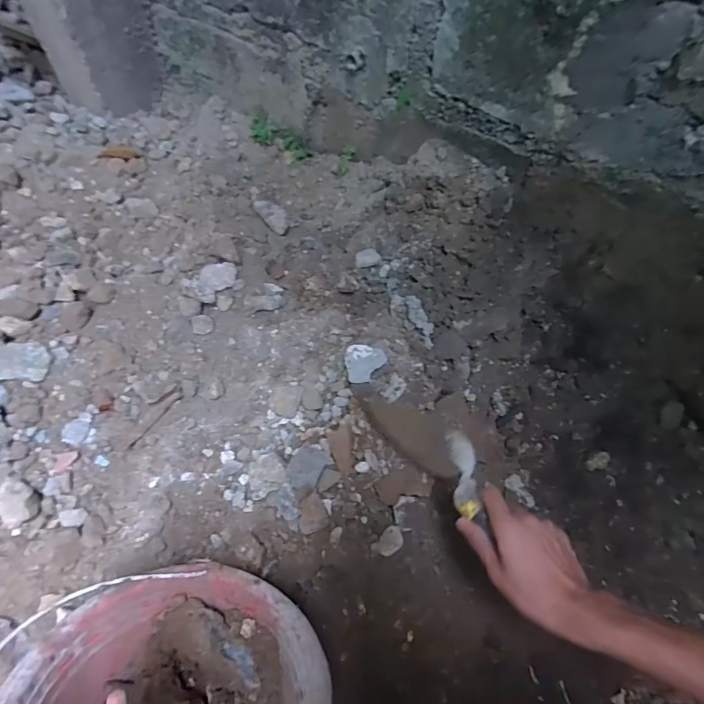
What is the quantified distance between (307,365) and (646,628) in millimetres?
463

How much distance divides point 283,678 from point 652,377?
2.181 feet

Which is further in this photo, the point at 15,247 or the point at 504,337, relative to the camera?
the point at 15,247

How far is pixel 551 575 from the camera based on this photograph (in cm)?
37.4

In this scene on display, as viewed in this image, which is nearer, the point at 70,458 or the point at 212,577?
the point at 212,577

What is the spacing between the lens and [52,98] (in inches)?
35.65

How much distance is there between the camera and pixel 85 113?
86.5 cm

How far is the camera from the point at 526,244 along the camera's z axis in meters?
0.65

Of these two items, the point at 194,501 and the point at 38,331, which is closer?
the point at 194,501

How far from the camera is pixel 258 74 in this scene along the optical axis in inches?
30.58

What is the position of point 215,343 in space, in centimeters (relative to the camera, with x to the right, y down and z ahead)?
(-20.6, -1.2, 66.2)

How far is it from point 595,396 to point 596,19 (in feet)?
1.63

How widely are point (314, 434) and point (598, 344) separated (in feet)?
1.61

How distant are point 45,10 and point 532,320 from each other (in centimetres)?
95.3

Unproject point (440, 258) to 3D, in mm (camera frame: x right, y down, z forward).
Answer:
(138, -144, 672)

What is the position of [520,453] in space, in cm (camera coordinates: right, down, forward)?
(25.6, 15.4, 64.8)

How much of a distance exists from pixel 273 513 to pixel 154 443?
17.8cm

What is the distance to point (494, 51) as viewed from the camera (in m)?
0.55

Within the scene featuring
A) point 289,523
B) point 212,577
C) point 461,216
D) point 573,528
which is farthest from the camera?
point 461,216

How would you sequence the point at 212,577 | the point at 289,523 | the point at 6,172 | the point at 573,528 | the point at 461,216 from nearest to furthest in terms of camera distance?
1. the point at 212,577
2. the point at 289,523
3. the point at 573,528
4. the point at 461,216
5. the point at 6,172

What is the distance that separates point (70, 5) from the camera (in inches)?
28.69

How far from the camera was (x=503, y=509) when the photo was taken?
42.1cm

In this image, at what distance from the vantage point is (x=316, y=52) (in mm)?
687
